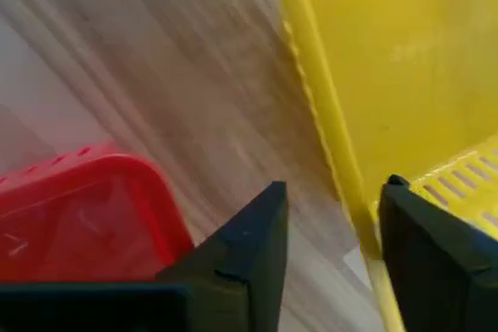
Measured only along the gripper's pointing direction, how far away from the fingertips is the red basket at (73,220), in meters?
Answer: 0.011 meters.
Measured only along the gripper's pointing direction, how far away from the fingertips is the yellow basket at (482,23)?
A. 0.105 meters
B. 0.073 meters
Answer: B
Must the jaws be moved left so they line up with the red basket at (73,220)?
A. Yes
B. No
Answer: A
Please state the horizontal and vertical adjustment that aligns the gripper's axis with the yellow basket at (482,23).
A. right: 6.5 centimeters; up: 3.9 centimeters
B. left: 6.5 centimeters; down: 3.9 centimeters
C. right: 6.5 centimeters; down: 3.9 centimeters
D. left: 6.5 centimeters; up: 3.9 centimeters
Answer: A
